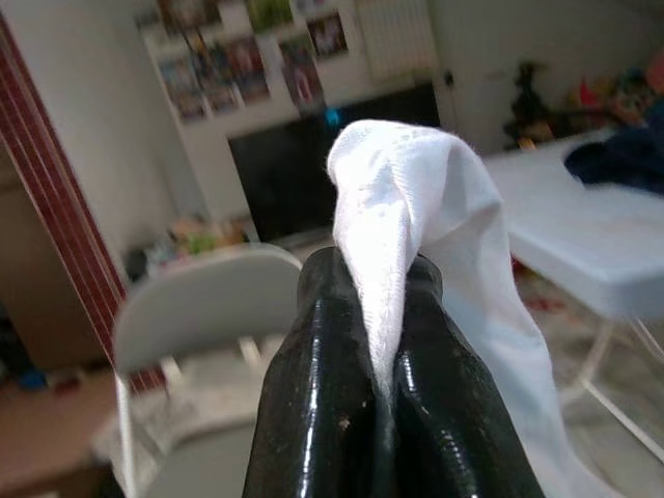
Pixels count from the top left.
When the point at 478,302 and the point at 523,163 are compared by camera distance, the farther is the point at 523,163.
Along the camera's viewing axis, the point at 458,193 is 0.10 m out.
The range from the camera to the point at 376,338 is 0.06 m.
The straight-line distance between the point at 376,338 and the point at 458,193 is 0.05 m.
The point at 523,163 and the point at 478,302 sit about 0.95 m from each other.
From the viewpoint of this photo, the point at 341,160 is 0.09 m away.
The point at 489,180 is at a depth of 0.11 m.
In camera coordinates, the point at 366,186 has a depth of 0.08 m.
